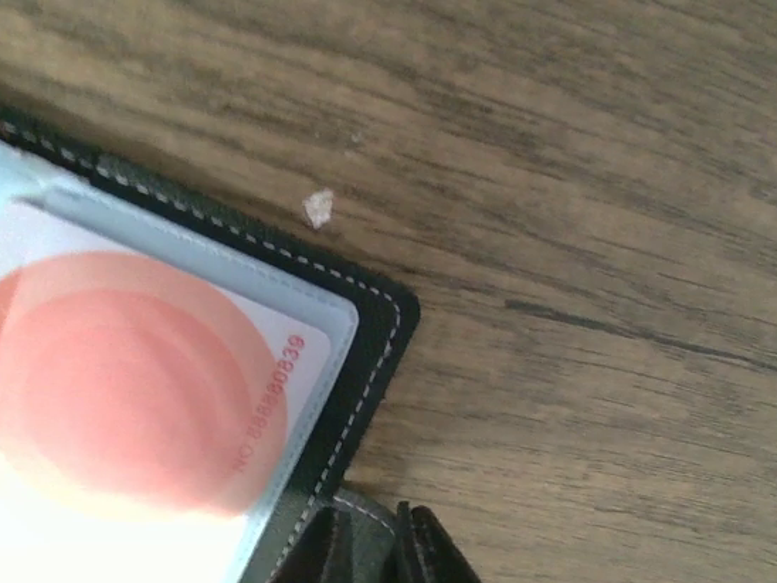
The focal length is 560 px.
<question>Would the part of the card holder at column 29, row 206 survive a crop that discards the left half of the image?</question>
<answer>no</answer>
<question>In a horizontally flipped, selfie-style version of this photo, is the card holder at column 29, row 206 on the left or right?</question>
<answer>right</answer>
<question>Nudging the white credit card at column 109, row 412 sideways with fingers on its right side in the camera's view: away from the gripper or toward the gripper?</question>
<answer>away from the gripper</answer>
